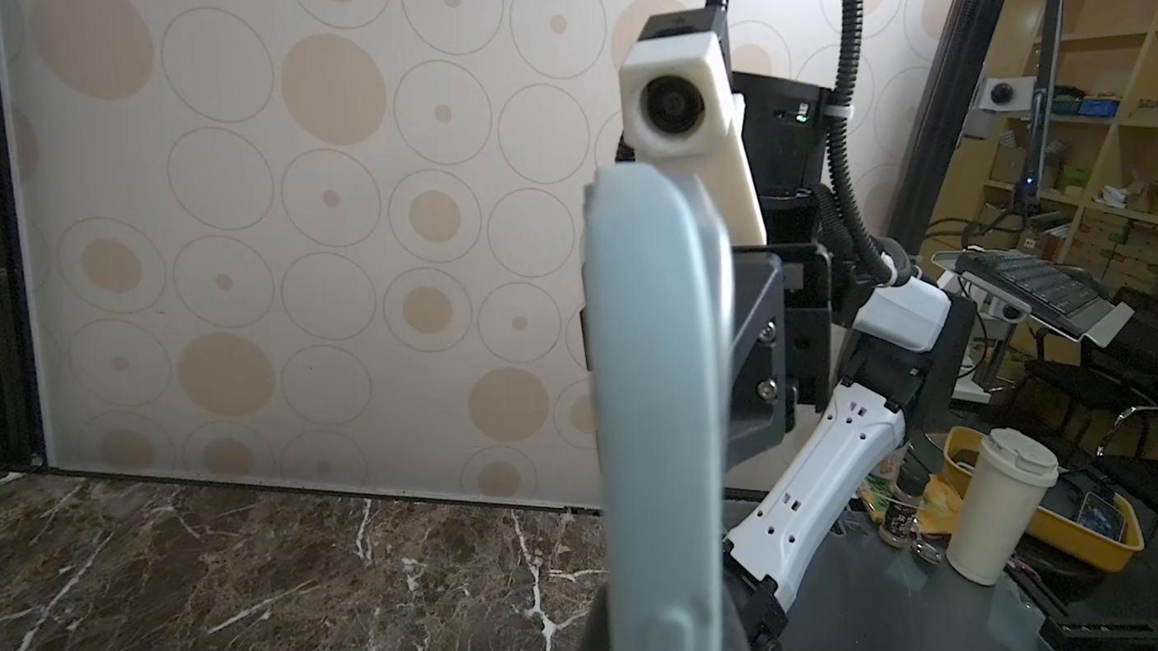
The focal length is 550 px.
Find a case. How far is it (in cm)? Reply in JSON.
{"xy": [656, 401], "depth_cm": 5.4}
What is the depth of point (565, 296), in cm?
70.6
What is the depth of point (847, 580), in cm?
70.4
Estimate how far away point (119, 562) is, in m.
0.52
